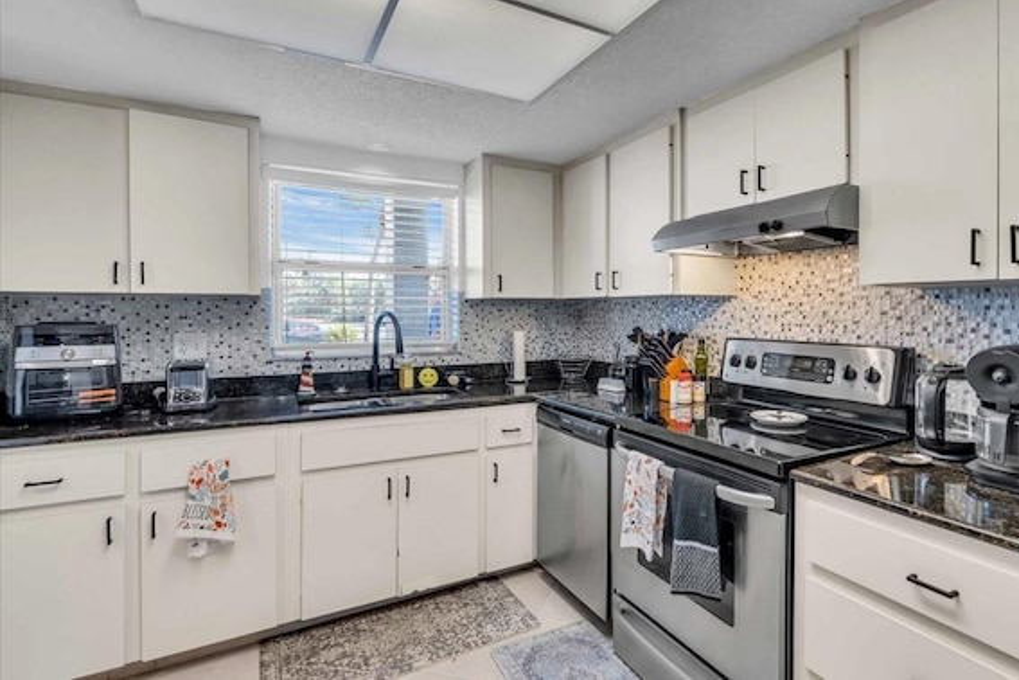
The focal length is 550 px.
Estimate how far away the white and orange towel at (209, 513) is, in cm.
203.5
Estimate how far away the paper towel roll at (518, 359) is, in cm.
330.9
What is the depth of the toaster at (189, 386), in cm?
232.0
